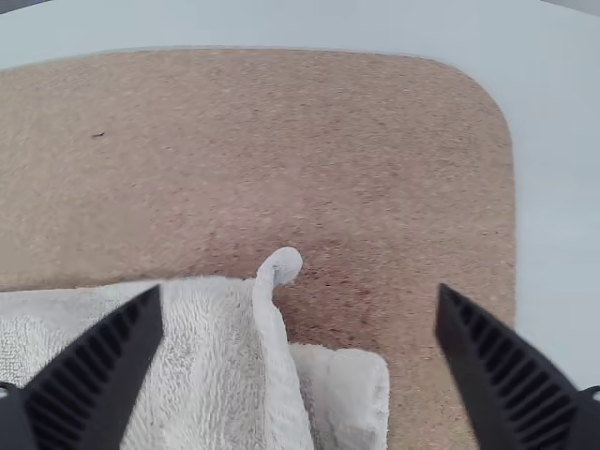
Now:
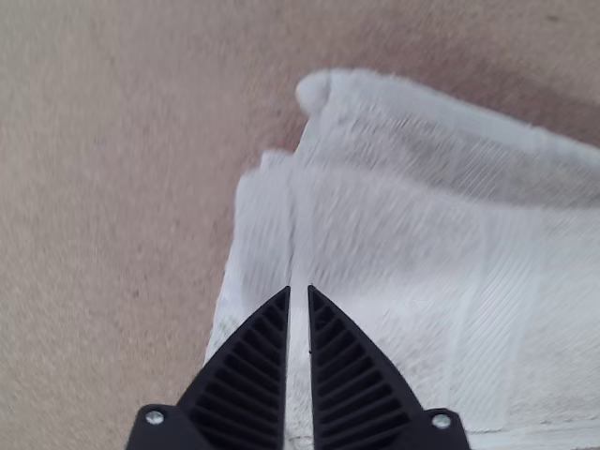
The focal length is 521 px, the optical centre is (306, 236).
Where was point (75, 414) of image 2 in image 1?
out of view
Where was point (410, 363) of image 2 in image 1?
out of view
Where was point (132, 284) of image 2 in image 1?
out of view
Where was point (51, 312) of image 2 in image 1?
out of view
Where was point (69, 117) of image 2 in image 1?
out of view
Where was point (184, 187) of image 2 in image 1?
out of view
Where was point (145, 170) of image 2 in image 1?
out of view
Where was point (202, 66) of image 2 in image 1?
out of view
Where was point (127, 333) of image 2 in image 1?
out of view
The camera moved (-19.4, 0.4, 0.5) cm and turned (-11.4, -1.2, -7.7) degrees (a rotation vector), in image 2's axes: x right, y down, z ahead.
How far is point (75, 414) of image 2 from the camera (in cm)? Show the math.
In image 1: out of view, so can't triangulate
Depth by eye ≈ 20.1 cm
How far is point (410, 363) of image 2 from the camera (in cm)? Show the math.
In image 1: out of view, so can't triangulate
Depth by eye ≈ 19.5 cm
